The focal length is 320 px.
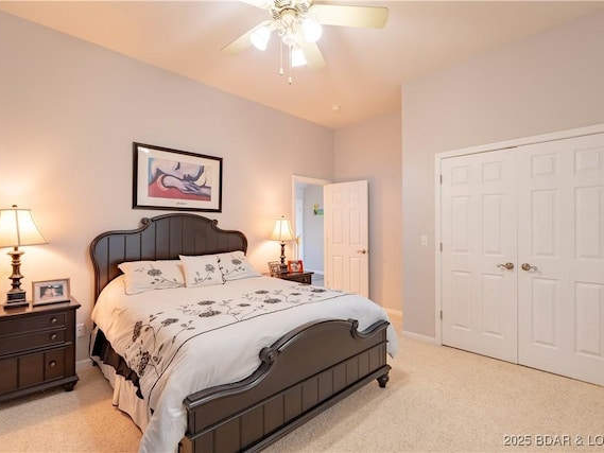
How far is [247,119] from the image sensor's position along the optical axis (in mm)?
4186

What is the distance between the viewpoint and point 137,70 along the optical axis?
326 centimetres

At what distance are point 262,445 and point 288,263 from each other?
2658 mm

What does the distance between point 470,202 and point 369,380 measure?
77.9 inches

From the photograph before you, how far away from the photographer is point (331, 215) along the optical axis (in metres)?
5.23

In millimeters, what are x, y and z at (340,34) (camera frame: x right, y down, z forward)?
(330, -1636, 2711)

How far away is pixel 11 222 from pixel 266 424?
2335 millimetres

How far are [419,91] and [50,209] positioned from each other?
3.76 meters

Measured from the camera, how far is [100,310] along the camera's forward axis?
275 cm

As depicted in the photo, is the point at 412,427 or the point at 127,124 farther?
the point at 127,124

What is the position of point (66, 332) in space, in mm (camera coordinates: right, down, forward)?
(-1773, 802, 2493)

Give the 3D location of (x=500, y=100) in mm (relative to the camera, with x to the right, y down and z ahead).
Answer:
(1871, -1188, 2929)

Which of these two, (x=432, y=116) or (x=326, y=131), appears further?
(x=326, y=131)

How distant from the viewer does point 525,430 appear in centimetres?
194

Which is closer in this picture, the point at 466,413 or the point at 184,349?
the point at 184,349

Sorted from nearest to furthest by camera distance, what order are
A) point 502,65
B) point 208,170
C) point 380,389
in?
point 380,389, point 502,65, point 208,170

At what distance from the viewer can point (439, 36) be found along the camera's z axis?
274cm

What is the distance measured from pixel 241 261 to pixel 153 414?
2118 millimetres

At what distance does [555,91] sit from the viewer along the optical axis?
2.61 m

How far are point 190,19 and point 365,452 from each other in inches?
130

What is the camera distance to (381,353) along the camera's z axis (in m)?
2.51

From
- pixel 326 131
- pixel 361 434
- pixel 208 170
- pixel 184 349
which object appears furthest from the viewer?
pixel 326 131

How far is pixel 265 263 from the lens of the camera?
14.3ft
